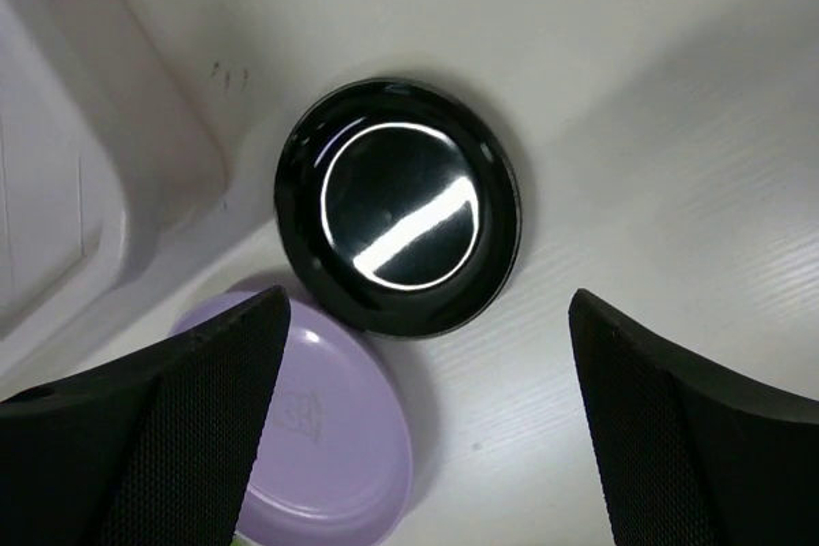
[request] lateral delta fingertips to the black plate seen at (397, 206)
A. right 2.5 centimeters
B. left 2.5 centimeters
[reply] B. left 2.5 centimeters
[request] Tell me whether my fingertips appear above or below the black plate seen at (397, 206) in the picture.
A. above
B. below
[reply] B. below
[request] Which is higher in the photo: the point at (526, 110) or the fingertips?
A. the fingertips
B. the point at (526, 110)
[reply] B. the point at (526, 110)
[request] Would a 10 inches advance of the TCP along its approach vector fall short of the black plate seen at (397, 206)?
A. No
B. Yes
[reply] A. No
